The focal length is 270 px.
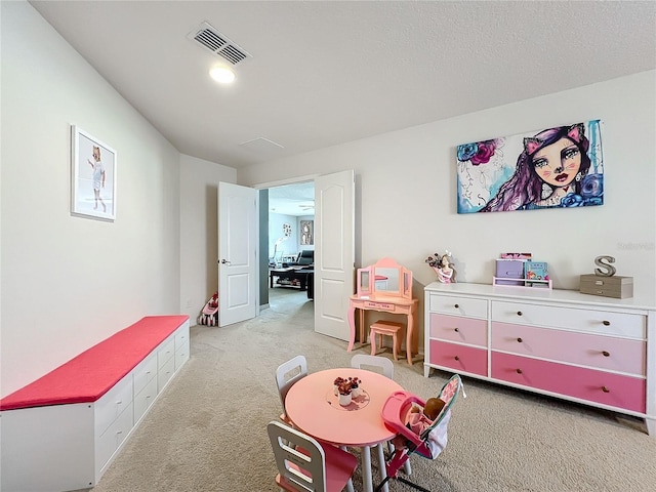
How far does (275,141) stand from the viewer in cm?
354

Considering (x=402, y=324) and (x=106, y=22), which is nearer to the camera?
(x=106, y=22)

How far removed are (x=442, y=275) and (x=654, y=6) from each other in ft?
7.22

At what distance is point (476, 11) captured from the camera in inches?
60.6

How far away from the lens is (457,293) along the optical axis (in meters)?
2.35

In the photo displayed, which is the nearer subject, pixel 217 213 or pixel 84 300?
pixel 84 300

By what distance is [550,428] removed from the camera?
1.80m

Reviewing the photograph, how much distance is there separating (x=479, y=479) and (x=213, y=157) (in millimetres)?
4631

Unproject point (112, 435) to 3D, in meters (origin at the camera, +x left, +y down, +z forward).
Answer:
(1.26, 1.10, 1.54)

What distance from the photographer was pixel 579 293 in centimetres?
215

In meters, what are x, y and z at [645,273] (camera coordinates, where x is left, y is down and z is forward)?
(-2.47, 0.21, 2.06)

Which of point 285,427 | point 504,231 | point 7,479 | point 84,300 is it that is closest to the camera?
point 285,427

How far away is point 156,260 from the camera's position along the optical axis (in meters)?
3.17

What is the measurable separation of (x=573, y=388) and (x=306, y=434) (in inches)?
80.2

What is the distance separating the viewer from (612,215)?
2172mm

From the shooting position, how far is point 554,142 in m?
2.35

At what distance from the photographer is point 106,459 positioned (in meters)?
1.49

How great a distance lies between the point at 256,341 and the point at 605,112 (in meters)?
4.17

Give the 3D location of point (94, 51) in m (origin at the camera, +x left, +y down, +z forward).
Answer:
(1.65, -1.37, 1.87)

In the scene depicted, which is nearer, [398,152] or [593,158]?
[593,158]

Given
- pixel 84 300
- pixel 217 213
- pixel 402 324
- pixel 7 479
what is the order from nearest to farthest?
pixel 7 479 < pixel 84 300 < pixel 402 324 < pixel 217 213

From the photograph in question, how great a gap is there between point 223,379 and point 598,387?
2.94m

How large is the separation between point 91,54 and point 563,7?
10.1ft
